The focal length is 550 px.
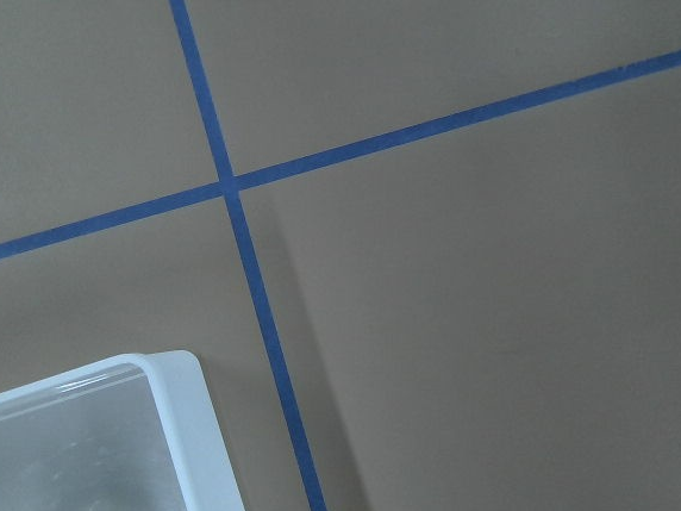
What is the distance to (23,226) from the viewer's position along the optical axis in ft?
1.191

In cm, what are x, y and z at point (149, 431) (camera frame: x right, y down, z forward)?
(-12.4, 11.5, 35.5)

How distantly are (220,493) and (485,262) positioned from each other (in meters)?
0.212

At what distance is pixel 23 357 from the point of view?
359mm

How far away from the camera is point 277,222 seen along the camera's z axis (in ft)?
1.186

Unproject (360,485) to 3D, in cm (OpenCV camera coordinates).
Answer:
(1.3, 14.8, 35.3)

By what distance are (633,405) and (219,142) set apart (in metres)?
0.315

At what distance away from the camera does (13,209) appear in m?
0.364

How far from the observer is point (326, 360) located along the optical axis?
1.171 feet

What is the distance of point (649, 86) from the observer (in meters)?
0.363

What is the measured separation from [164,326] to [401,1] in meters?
0.263

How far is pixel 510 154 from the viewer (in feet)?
1.188

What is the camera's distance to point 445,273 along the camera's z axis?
0.359m

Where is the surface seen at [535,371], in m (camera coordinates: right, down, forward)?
(0.124, 0.074, 0.355)

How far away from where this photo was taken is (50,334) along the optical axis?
1.180 ft

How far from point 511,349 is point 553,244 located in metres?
0.072

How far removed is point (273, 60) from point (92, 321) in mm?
209

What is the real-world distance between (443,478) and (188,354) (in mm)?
181
